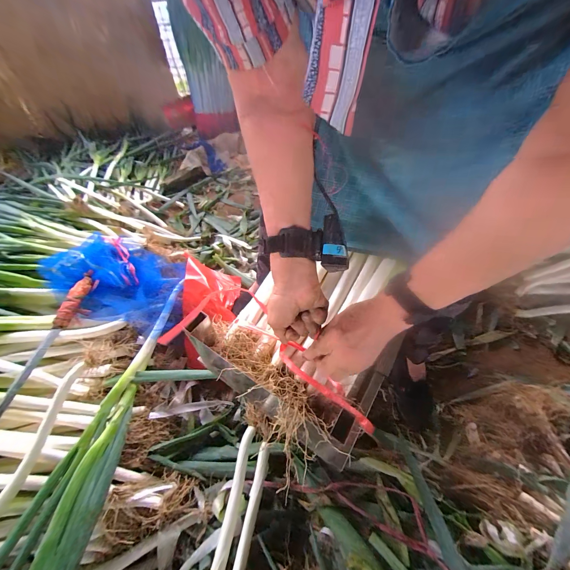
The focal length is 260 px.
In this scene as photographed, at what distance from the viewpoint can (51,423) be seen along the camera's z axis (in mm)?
523

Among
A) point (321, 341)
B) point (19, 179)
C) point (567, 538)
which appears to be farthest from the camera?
point (19, 179)

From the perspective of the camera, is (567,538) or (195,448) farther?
(195,448)

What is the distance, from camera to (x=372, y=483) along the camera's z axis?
0.50m

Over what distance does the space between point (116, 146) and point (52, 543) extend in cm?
177.7

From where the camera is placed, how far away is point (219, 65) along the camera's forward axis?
149.8 cm

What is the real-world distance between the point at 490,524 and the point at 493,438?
21.5 cm

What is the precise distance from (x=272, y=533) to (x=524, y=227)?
0.70m

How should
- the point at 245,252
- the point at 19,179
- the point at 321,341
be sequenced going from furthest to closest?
the point at 19,179 → the point at 245,252 → the point at 321,341

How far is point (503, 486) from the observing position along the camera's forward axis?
473 mm

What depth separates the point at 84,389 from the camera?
59.0 cm

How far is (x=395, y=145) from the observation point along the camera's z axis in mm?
372

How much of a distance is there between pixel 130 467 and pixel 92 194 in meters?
1.08

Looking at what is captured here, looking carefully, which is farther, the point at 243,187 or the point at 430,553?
the point at 243,187

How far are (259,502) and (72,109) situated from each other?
92.39 inches

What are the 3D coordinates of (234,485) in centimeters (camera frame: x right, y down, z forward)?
(-10.1, 40.3, 51.1)

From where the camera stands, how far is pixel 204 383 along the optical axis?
726 mm

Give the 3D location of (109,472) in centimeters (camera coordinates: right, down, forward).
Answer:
(-34.5, 37.0, 50.2)

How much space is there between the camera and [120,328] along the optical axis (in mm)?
674

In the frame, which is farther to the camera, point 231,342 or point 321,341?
point 231,342

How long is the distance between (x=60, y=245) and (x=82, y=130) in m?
1.07

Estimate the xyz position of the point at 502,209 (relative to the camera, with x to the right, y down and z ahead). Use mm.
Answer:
(192, -67, 225)

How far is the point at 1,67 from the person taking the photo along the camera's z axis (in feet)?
4.60
